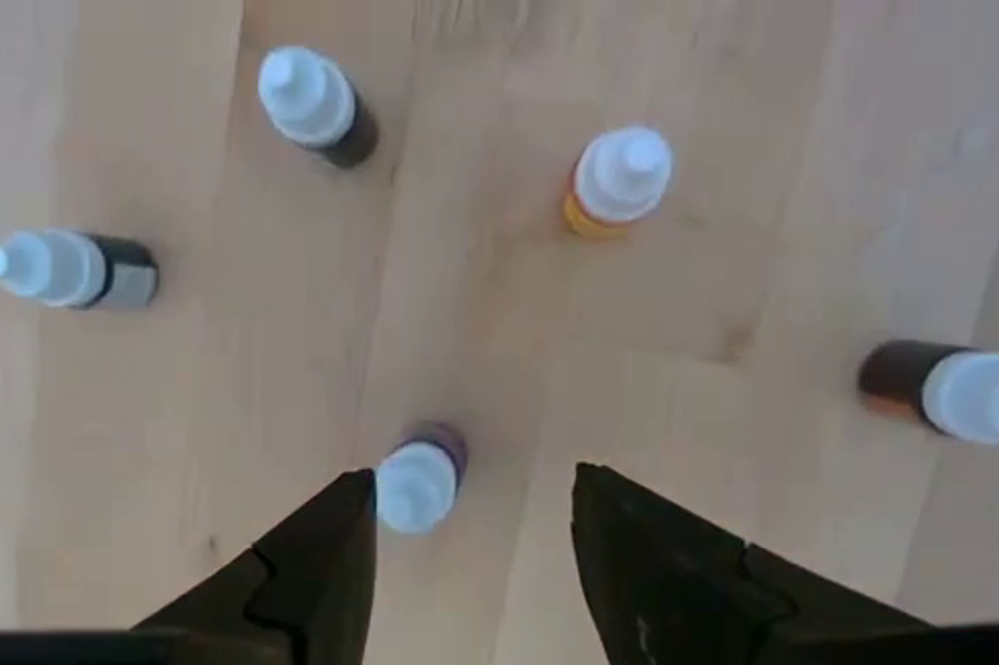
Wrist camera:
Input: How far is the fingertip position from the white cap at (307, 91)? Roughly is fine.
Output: Straight-line range from the fingertips to the white cap at (307, 91): 8 cm.
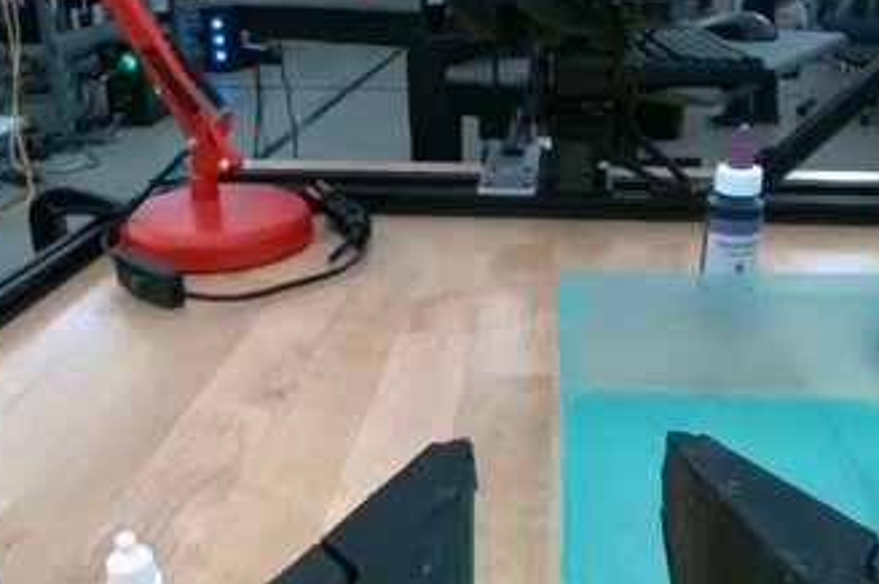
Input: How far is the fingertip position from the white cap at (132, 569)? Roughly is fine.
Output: Straight-line range from the fingertips to the white cap at (132, 569): 22 cm.
